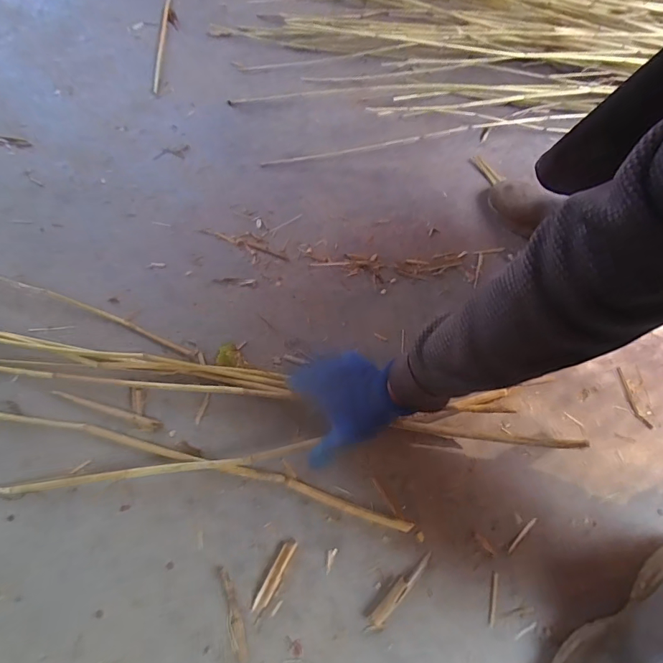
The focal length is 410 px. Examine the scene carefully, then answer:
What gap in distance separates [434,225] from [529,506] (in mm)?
460

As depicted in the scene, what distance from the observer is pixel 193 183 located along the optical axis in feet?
2.532

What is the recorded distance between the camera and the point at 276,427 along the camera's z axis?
0.589m

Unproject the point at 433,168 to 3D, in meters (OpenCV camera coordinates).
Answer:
(0.191, -0.305, 0.779)

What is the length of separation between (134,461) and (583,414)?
0.646 meters

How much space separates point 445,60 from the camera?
0.814 meters

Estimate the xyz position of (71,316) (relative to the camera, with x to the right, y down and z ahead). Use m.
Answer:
(-0.416, -0.025, 0.663)

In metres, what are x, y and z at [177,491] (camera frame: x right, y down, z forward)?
(-0.212, 0.220, 0.571)

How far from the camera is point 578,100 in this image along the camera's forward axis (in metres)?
0.796

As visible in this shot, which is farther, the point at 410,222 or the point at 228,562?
the point at 410,222

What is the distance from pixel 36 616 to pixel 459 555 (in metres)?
0.530

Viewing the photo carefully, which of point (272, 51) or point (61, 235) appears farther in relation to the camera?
point (272, 51)

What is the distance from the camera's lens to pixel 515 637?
1.630 ft

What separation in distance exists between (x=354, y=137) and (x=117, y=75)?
0.550 m

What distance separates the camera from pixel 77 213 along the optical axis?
2.493 ft

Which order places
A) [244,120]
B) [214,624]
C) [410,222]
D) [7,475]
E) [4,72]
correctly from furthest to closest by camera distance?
1. [4,72]
2. [244,120]
3. [410,222]
4. [7,475]
5. [214,624]

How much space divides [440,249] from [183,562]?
1.975 feet

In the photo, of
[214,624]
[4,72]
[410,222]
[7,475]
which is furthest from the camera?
[4,72]

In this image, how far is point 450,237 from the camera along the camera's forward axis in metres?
0.715

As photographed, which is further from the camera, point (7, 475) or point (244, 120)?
point (244, 120)

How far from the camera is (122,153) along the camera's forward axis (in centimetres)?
81.3

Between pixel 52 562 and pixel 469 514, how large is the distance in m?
0.546

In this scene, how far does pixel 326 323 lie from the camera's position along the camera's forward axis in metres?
0.660
